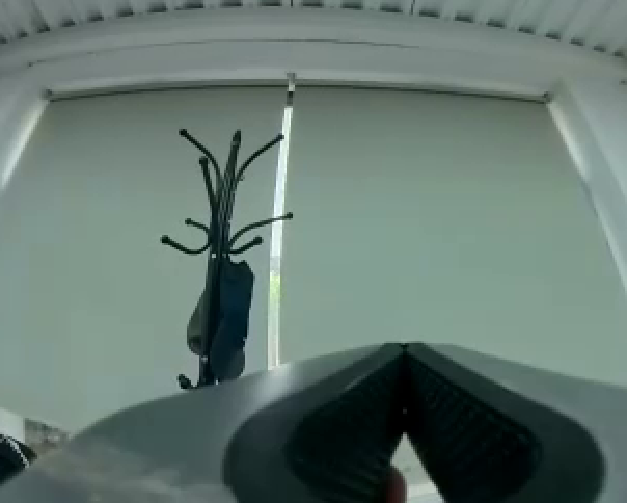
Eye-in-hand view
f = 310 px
[INFO] the drawn blind seen at <426, 248> depth value (m): 1.3
[INFO] the coat stand seen at <227, 248> camera depth (m): 0.8
[INFO] measured distance the spot at <256, 362> to the coat stand seen at <227, 248> (m): 0.6
[INFO] the spot at <256, 362> camera distance (m): 1.2
[INFO] direct distance the spot at <135, 252>–the drawn blind seen at <426, 248> (m): 1.3
[INFO] estimated depth of the spot at <135, 252> (m): 1.4
[INFO] depth order the spot at <621, 312> vs the spot at <507, 65> - farther: spot at <507, 65>
[INFO] depth at the spot at <549, 321> (m): 1.2
